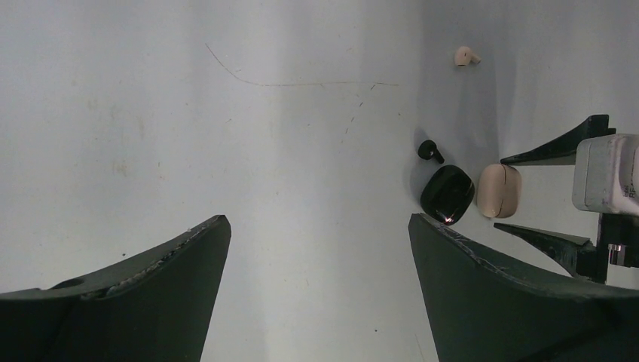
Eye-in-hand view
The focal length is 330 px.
If the gripper's lateral error is its position minus the cream-white earbud at pixel (464,56)'s, with leftward positive in the camera view, is that error negative or positive? Answer: positive
If this photo were rotated 90 degrees counterclockwise, would the cream-white earbud at pixel (464,56) end up nearer the bottom or top? Answer: top
